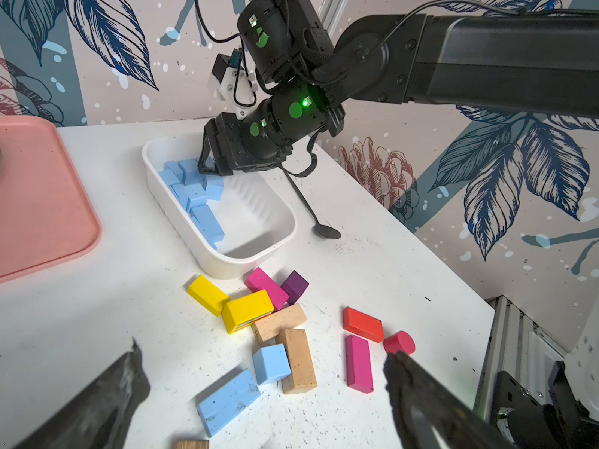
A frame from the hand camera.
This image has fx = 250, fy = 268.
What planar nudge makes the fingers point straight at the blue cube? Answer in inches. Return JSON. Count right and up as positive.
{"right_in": 0.4, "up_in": -6.6}

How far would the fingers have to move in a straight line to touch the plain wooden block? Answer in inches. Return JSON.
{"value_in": 8.8}

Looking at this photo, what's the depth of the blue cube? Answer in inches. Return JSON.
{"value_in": 10.9}

